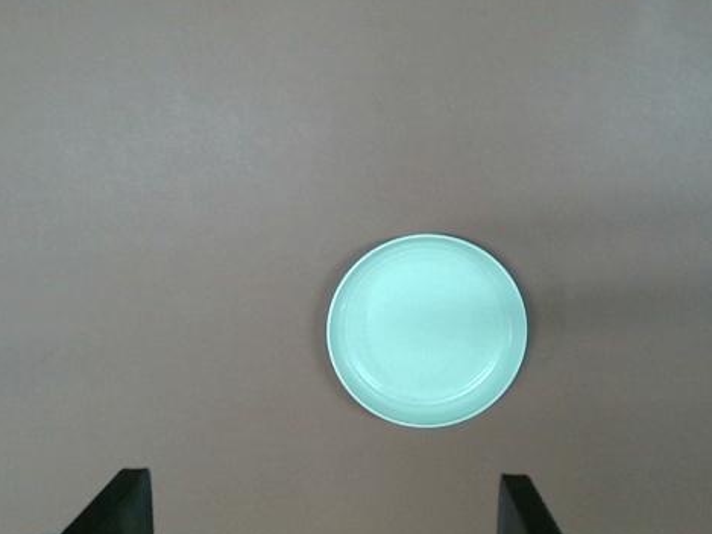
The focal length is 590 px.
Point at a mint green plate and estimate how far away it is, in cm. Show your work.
Location: (428, 323)
Opposite edges: (327, 330), (526, 330)
Size in pixels = 526 - 327 = 199 px
Real size ~ 20.1 cm
Depth = focal length * real size / size in pixels = 590 * 20.1 / 199 = 59.6 cm
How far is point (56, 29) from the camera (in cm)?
57.2
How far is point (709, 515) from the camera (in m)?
0.644
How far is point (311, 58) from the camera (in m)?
0.573
